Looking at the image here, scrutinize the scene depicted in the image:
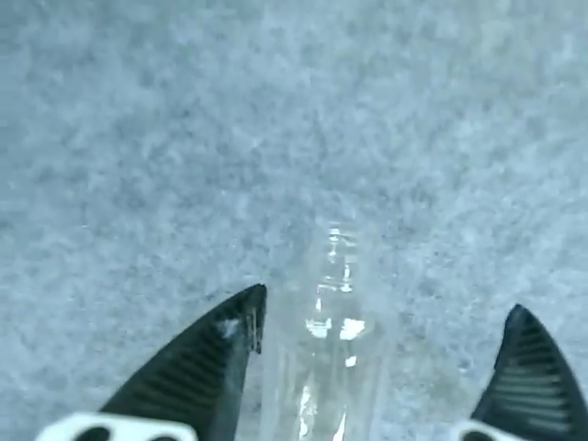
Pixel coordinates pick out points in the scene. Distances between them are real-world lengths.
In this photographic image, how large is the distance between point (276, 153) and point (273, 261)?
38mm

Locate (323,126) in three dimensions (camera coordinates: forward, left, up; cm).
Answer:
(13.1, -0.6, 3.0)

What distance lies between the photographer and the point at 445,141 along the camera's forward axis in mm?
133

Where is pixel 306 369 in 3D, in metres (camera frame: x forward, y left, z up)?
(0.157, -0.001, -0.056)

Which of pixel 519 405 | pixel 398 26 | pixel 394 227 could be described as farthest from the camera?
pixel 394 227

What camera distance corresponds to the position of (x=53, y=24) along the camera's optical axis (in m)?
0.121

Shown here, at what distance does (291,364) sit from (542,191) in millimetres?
108

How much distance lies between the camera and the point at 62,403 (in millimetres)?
167

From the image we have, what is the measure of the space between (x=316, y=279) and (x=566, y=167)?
91 millimetres

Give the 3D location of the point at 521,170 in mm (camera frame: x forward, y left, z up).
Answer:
(136, -71, 17)

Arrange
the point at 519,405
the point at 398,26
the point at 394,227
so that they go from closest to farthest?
the point at 519,405 < the point at 398,26 < the point at 394,227

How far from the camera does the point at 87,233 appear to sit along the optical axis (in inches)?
5.61

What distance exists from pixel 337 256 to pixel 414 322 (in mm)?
40

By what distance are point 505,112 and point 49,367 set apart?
0.617 ft

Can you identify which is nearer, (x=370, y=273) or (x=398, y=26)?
(x=398, y=26)

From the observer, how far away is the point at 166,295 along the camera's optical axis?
0.151 meters

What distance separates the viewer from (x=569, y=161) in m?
0.136

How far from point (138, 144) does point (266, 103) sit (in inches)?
1.71

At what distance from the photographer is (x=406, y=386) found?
0.165 m

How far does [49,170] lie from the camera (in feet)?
0.444

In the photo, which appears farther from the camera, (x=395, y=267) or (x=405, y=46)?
(x=395, y=267)

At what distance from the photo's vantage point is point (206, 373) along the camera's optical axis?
8.8 cm
